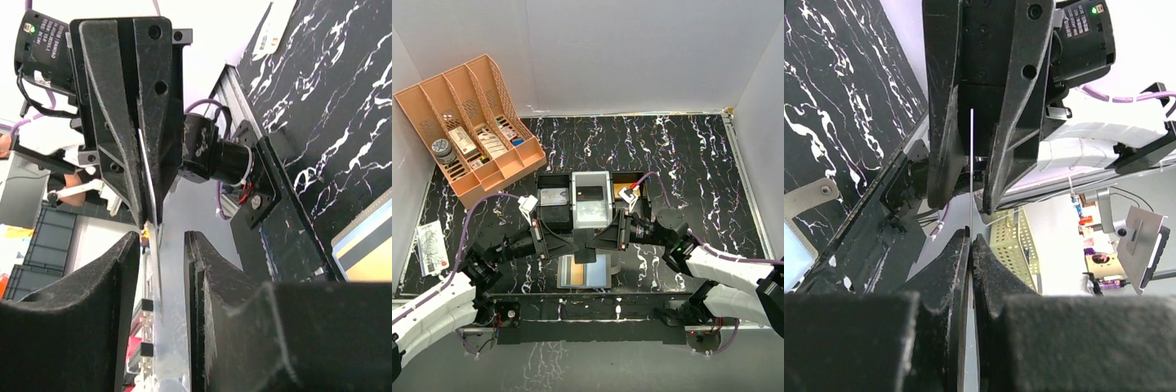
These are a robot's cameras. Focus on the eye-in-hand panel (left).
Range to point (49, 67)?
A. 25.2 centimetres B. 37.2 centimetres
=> A.
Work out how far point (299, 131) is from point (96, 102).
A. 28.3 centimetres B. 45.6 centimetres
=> A.
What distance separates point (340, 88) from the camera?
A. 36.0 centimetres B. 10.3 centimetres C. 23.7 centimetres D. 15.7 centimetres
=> A.
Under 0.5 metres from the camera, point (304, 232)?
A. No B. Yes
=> B.
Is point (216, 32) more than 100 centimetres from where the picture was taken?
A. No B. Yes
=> A.
